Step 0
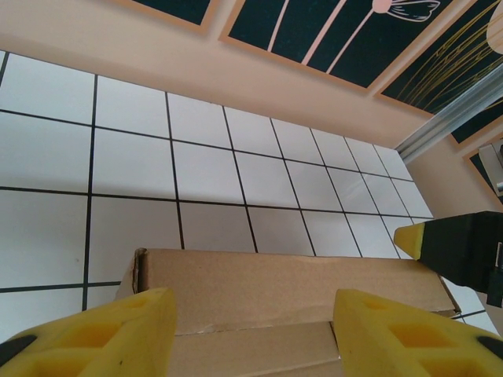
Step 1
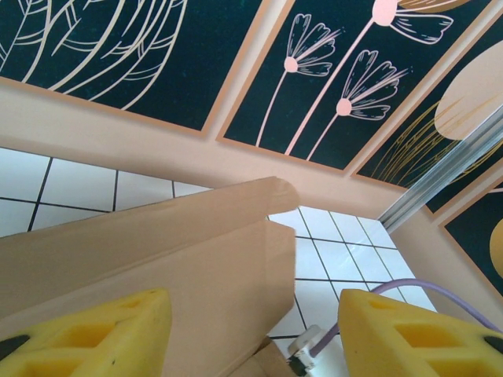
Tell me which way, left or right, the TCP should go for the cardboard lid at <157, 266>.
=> left
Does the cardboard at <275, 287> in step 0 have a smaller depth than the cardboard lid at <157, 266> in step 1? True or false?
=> true
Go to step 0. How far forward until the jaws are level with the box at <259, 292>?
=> 7.8 centimeters
